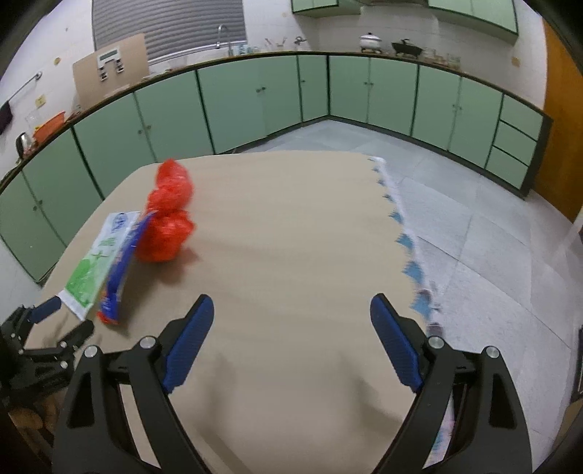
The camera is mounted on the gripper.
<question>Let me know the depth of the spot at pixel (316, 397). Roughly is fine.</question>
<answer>Around 12 cm.</answer>
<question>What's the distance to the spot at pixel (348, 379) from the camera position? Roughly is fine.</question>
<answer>Its depth is about 13 cm.</answer>
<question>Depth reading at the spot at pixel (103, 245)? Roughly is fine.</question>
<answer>I'd say 23 cm.</answer>
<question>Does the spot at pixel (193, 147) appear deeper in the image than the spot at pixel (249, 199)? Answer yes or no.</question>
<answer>Yes</answer>
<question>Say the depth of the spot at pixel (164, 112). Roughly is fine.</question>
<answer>About 108 cm from the camera.</answer>
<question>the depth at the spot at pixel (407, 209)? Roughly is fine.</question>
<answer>About 103 cm from the camera.</answer>
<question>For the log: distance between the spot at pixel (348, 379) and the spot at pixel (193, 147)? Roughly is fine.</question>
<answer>roughly 162 cm</answer>
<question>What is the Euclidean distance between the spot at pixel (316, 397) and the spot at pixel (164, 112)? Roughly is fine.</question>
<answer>roughly 156 cm</answer>
